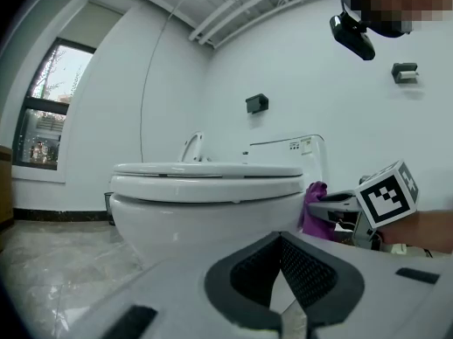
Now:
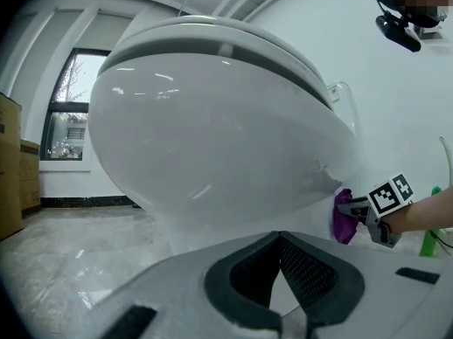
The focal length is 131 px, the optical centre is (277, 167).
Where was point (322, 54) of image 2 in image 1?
[303, 88]
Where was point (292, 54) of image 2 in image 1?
[277, 175]
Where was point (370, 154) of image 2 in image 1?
[336, 187]
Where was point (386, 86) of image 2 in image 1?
[356, 128]
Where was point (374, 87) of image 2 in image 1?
[346, 128]
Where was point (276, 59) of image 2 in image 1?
[267, 195]
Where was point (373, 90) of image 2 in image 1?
[344, 130]
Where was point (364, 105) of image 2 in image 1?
[335, 143]
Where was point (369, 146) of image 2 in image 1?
[336, 180]
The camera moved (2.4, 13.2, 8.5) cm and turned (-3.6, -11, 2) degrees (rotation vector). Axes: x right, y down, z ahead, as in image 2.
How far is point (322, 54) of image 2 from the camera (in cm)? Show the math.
Match in image 1: (303, 88)
Lens distortion: too large to triangulate
Depth by eye ~ 74.1 cm
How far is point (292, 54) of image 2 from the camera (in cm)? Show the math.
Match in image 1: (277, 175)
Lens distortion: too large to triangulate
Depth by eye ~ 12.5 cm
